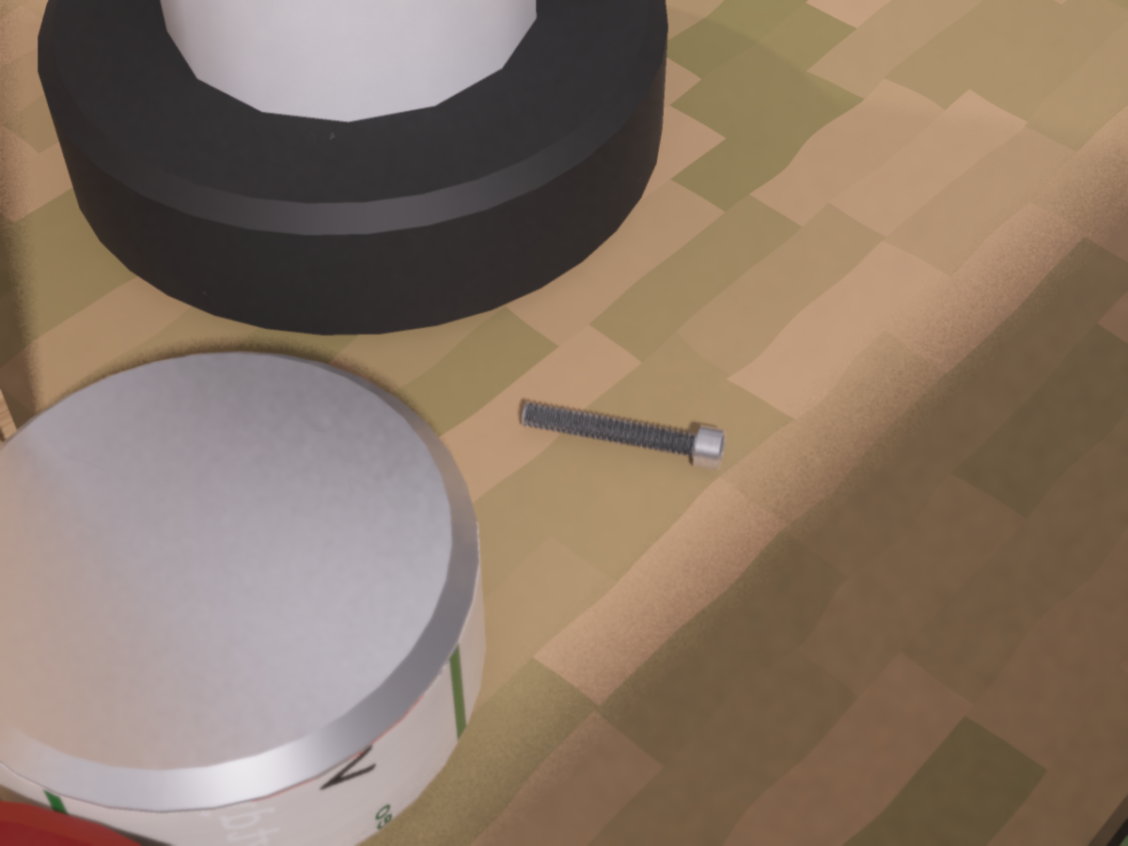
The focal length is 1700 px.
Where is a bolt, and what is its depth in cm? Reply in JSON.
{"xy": [631, 433], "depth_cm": 31.0}
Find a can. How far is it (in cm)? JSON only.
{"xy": [234, 604], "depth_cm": 25.1}
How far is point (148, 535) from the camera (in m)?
0.259
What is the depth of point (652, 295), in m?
0.339
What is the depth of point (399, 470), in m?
0.267
